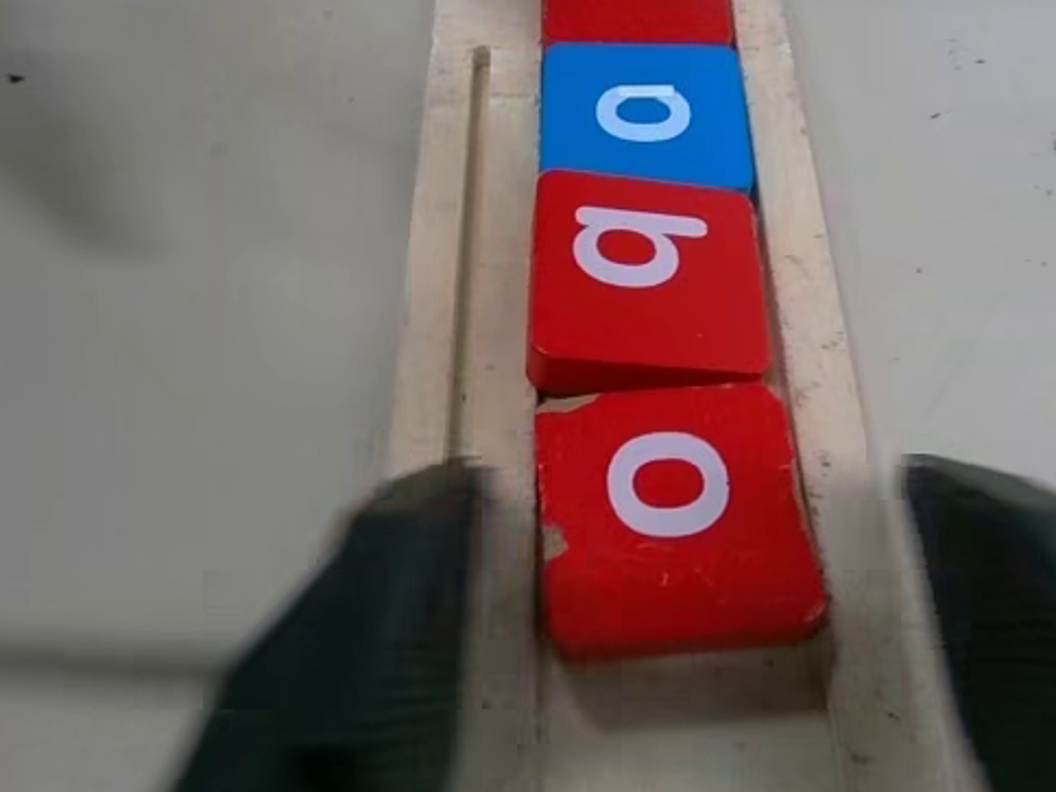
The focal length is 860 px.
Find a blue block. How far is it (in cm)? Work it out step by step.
Position in the image: (688, 138)
Opposite edges: (541, 112), (746, 119)
Size in pixels = sqrt((746 - 541)^2 + (119 - 112)^2) = 205 px
Real size ≈ 3.1 cm
Depth = focal length * real size / size in pixels = 860 * 3.1 / 205 = 13.0 cm
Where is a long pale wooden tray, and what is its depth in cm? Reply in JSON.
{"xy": [784, 782], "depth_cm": 9.1}
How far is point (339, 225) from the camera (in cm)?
13.2
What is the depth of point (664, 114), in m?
0.13
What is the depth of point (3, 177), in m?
0.14
